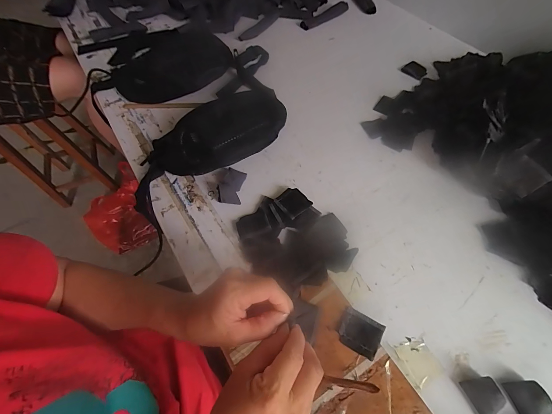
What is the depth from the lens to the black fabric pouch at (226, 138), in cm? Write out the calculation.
Edge pixels: (149, 159), (286, 109)
True size across the view ≈ 28.9 cm
Size in pixels = √((286 − 149)² + (159 − 109)²) = 146 px
Focal length ≈ 270 px
Depth = focal length × true size ÷ size in pixels = 270 × 28.9 ÷ 146 = 53.4 cm
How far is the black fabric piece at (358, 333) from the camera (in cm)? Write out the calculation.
Edge pixels: (339, 321), (380, 345)
True size across the view ≈ 6.5 cm
Size in pixels = √((380 − 339)² + (345 − 321)²) = 48 px
Depth = focal length × true size ÷ size in pixels = 270 × 6.5 ÷ 48 = 36.6 cm
